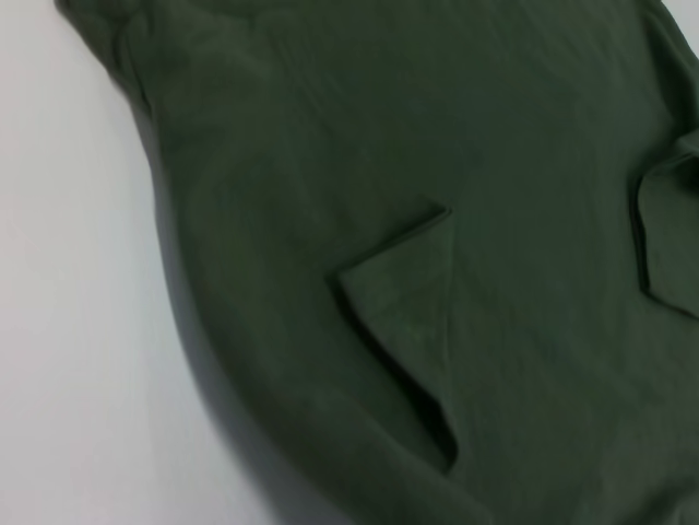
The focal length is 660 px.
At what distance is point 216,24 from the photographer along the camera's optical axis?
0.25m

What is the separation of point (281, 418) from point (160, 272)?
0.06 meters

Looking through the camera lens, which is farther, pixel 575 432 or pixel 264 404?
pixel 575 432

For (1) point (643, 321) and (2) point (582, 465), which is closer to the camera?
(2) point (582, 465)

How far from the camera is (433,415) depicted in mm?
247

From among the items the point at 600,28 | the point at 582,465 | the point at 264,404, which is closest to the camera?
the point at 264,404

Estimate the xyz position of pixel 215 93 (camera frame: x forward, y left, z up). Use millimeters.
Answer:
(238, 45, 62)

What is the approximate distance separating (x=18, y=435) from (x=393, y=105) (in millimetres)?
209

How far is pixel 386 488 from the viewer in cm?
21.5

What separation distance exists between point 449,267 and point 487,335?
0.108ft

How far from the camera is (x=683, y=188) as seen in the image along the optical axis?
457 millimetres

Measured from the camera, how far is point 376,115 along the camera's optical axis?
0.29m

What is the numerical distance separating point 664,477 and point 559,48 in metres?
0.27

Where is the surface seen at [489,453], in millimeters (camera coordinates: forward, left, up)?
(258, -57, -72)

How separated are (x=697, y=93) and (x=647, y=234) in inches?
6.74

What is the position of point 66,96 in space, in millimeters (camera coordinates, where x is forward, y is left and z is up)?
(212, 87, 54)

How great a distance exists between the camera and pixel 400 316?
25.2cm

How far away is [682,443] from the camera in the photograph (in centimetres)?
34.0

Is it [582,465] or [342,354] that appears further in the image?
[582,465]

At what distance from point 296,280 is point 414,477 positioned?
0.08 meters

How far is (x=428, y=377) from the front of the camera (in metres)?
0.25

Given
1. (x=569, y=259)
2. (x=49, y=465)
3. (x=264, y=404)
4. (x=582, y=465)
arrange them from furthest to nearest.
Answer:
(x=569, y=259) > (x=582, y=465) > (x=264, y=404) > (x=49, y=465)

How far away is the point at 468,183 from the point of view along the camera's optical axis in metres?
0.32
